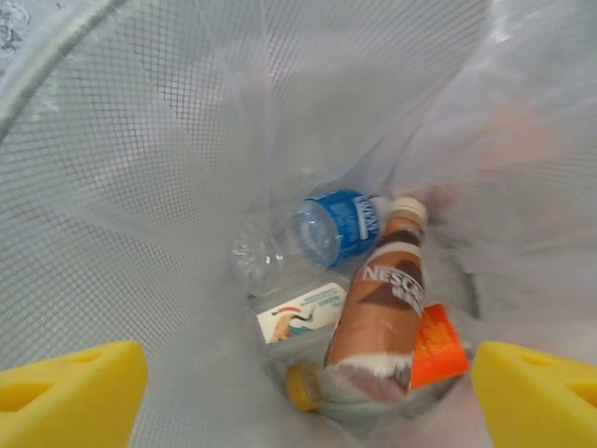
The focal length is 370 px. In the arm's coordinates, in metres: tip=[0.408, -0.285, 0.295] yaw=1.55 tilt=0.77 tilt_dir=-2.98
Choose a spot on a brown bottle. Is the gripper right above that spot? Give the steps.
Brown bottle: at (374, 340)
Going straight down, the gripper lands at: (347, 350)
Gap right in the image ≈ 0.016 m
Gap up in the image ≈ 0.006 m
Image right, in the arm's axes = (cos(yaw), sin(yaw)) = (cos(1.55), sin(1.55)) = (0.021, 1.000)
Image up, in the arm's axes = (-sin(yaw), cos(yaw)) = (-1.000, 0.021)
Move = gap right * image right + gap up * image up = 0.016 * (0.021, 1.000) + 0.006 * (-1.000, 0.021) = (-0.006, 0.016) m
New position = tip + move = (0.408, -0.285) + (-0.006, 0.016) = (0.402, -0.269) m
Length of the move = sqrt((-0.006)^2 + 0.016^2) = 0.017 m
Lined up (within 0.02 m)? 0.017 < 0.02, so yes
